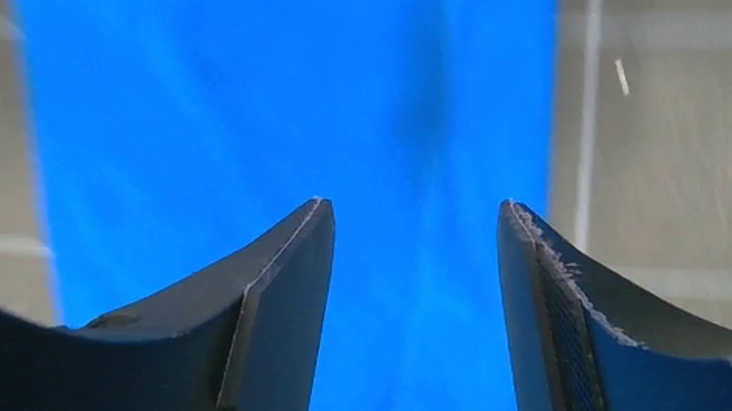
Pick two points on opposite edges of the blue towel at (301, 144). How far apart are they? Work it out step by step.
True span: about 24.2 cm
Edge pixels: (36, 144), (549, 144)
Span in pixels = 549 - 36 = 513 px
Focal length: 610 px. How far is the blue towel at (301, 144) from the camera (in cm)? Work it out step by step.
Depth = focal length * true span / span in pixels = 610 * 24.2 / 513 = 28.8 cm
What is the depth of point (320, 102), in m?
0.269
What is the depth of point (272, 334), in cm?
9.0
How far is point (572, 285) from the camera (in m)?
0.093
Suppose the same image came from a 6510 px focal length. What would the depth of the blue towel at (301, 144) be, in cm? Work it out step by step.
Depth = focal length * true span / span in pixels = 6510 * 24.2 / 513 = 307.1 cm
